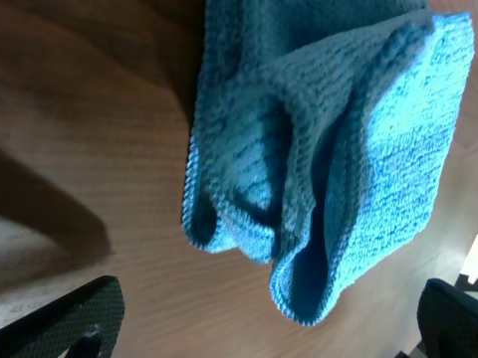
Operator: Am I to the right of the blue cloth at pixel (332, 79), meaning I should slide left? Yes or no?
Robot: No
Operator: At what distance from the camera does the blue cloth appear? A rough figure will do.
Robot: Approx. 7 centimeters
